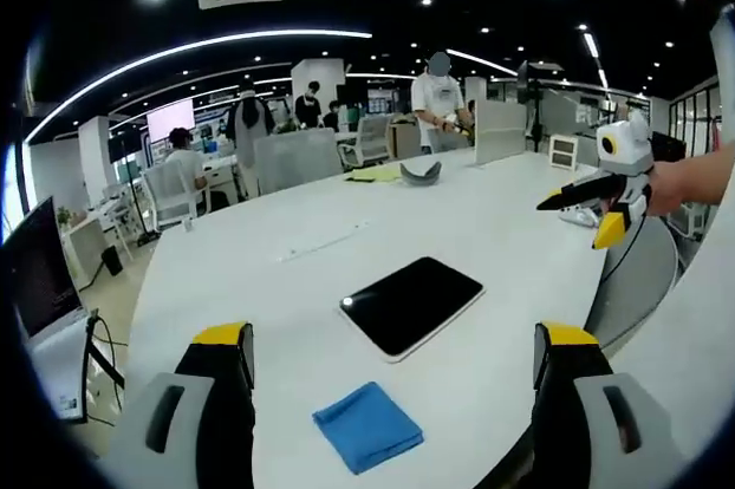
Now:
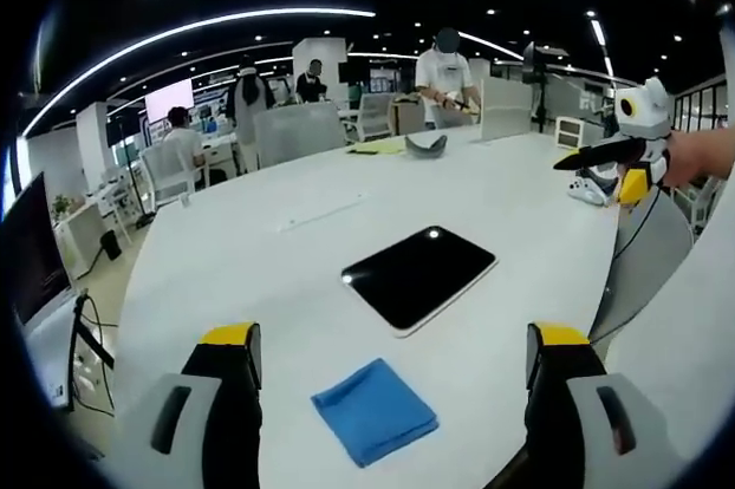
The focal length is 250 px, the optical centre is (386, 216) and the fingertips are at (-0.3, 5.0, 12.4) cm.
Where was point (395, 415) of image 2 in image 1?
[385, 430]
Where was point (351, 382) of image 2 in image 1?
[347, 401]
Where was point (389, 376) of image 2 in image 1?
[381, 397]
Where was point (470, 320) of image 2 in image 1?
[457, 346]
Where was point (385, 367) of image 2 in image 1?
[378, 390]
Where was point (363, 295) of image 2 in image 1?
[358, 324]
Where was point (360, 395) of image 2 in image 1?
[355, 413]
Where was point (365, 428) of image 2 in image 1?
[359, 440]
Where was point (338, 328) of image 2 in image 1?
[335, 354]
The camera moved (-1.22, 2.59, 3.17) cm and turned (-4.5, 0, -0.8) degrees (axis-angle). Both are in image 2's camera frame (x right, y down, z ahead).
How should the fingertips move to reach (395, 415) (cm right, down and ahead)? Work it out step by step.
Same point in image 1: (385, 430)
Lens distortion: too large to triangulate
Estimated depth ≈ 19.0 cm
Right of the camera ≈ 0.9 cm
Down from the camera ≈ 19.7 cm
Offset = (right, down, depth) − fingertips = (0.9, 19.7, 19.0) − (-0.3, 5.0, 12.4) = (1.2, 14.7, 6.6) cm
Would the fingertips close on that exact spot? no
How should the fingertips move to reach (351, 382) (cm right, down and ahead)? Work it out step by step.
Same point in image 1: (347, 401)
Lens distortion: too large to triangulate
Estimated depth ≈ 22.3 cm
Right of the camera ≈ -3.7 cm
Down from the camera ≈ 17.7 cm
Offset = (right, down, depth) − fingertips = (-3.7, 17.7, 22.3) − (-0.3, 5.0, 12.4) = (-3.4, 12.7, 9.9) cm
Would the fingertips close on that exact spot? no
